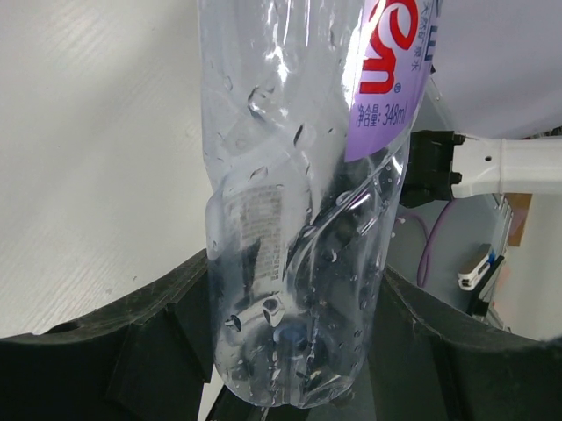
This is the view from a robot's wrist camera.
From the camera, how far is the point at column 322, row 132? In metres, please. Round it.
Depth: 0.09 m.
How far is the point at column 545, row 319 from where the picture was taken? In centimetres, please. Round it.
Approximately 214 cm.
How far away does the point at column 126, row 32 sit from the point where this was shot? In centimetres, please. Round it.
35 cm, roughly.
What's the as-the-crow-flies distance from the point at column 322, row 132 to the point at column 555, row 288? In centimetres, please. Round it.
Around 269 cm.
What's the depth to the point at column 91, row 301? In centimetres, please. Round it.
Looks like 32 cm.
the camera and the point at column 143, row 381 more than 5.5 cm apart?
Yes.
